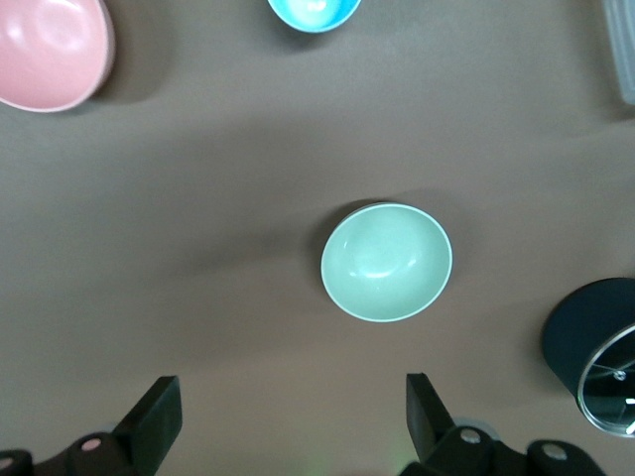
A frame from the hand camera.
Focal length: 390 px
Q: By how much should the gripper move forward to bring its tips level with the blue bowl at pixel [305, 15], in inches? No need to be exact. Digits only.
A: 8
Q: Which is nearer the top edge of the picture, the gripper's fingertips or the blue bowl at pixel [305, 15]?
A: the blue bowl at pixel [305, 15]
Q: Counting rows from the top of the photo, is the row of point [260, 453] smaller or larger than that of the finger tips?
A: larger
